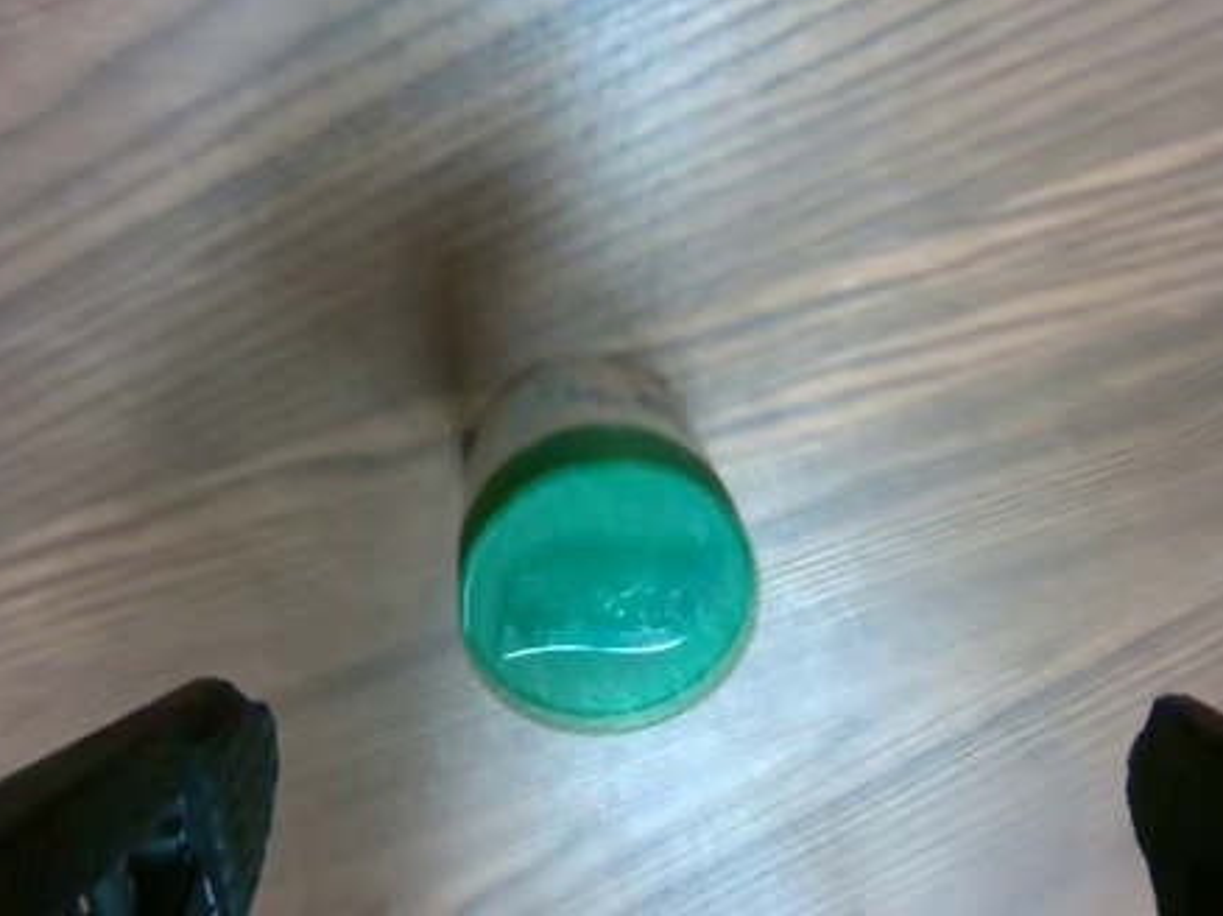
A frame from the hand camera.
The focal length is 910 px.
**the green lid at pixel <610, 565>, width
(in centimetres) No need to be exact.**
The green lid at pixel <610, 565>: about 6 cm.

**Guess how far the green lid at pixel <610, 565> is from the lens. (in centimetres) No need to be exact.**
19 cm, roughly.

